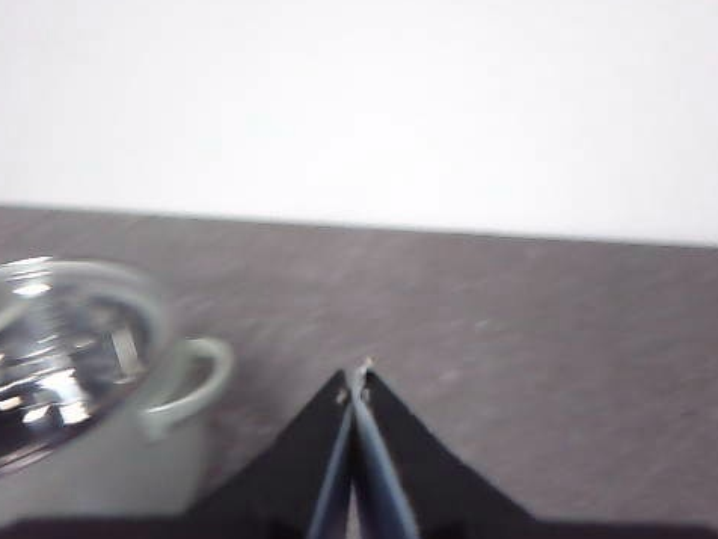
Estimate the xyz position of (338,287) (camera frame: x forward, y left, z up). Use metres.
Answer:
(0.719, 0.022, -0.019)

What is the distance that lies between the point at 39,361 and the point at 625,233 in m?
0.60

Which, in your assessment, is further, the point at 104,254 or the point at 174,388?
the point at 104,254

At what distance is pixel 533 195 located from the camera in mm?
770

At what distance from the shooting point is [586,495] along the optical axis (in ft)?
1.52

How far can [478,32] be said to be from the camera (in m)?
0.70

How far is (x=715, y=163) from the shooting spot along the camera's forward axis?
701 mm

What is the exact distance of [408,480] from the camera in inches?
3.49

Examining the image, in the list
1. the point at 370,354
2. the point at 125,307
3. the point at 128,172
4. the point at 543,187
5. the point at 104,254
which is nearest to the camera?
the point at 125,307

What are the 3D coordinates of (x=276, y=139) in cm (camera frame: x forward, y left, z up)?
(82.3, 10.0, 15.8)

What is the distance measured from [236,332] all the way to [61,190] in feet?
1.47

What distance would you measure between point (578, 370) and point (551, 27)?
13.49 inches

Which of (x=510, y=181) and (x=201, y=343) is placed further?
(x=510, y=181)

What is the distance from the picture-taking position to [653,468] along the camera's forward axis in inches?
18.82

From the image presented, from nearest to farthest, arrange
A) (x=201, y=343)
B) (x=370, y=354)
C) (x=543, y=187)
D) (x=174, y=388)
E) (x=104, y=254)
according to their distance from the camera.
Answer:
(x=174, y=388) < (x=201, y=343) < (x=370, y=354) < (x=543, y=187) < (x=104, y=254)

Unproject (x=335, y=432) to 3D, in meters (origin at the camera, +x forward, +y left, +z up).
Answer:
(0.103, 0.004, -0.025)

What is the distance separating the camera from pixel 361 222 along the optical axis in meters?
0.85

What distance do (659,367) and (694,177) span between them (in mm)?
250

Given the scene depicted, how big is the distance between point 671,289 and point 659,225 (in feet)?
0.35

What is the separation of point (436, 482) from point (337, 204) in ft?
2.51

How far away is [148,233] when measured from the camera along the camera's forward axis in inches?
34.02

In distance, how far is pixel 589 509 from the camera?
0.45 meters

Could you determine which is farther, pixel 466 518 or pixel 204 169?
pixel 204 169
